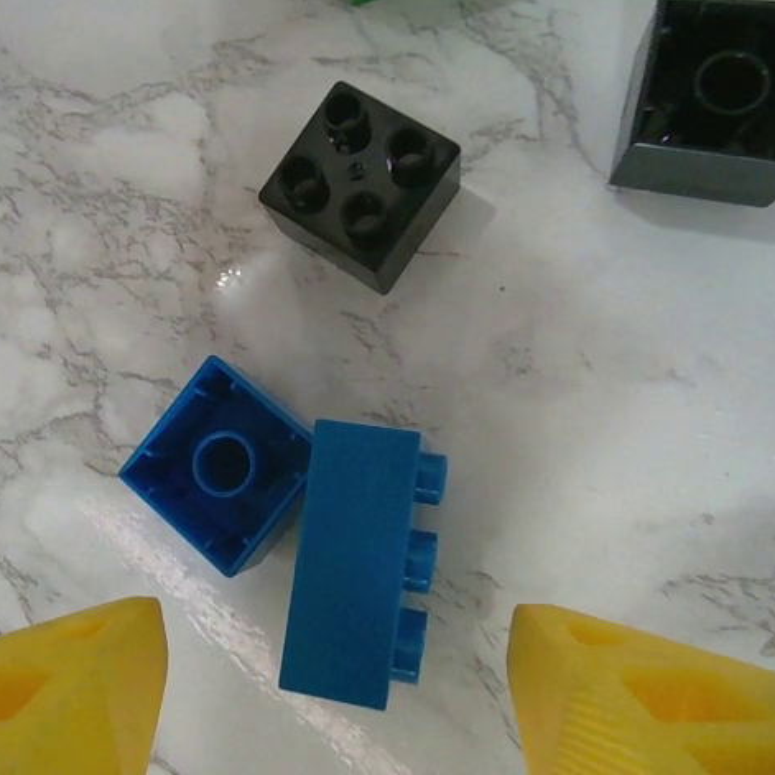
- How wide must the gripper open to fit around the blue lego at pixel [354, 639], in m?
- 0.024 metres
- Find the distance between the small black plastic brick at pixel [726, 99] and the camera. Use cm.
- 12.1 centimetres
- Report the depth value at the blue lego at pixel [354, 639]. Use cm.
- 11.0 centimetres
